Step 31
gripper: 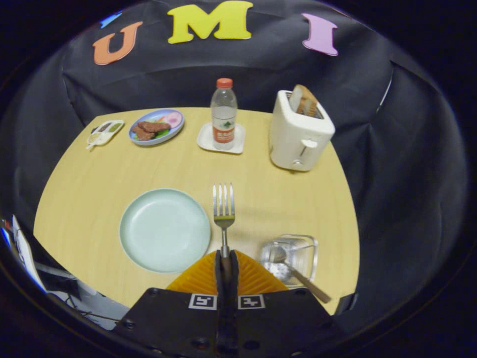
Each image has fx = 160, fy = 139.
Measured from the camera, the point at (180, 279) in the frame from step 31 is 7.9 cm away.
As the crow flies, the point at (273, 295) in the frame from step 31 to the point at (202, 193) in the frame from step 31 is 32.5 cm.
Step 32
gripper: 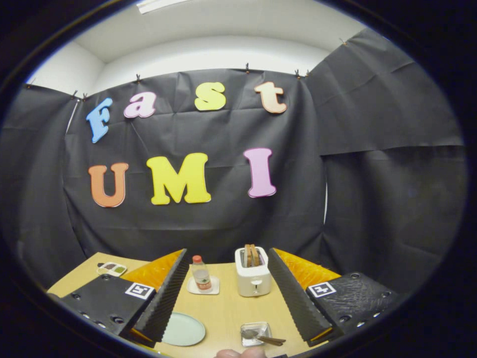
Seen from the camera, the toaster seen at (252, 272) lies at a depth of 43.9 cm.
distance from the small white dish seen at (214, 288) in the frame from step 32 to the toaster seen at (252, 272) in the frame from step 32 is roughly 23.2 cm
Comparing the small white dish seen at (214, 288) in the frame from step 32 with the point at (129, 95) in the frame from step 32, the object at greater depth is the point at (129, 95) in the frame from step 32.
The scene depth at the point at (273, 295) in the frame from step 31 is 6.0 cm.
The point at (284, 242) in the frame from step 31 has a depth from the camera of 27.9 cm.
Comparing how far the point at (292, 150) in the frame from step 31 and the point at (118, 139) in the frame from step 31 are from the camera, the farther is the point at (118, 139) in the frame from step 31.
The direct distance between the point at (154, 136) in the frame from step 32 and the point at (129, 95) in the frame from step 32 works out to 50.6 cm.
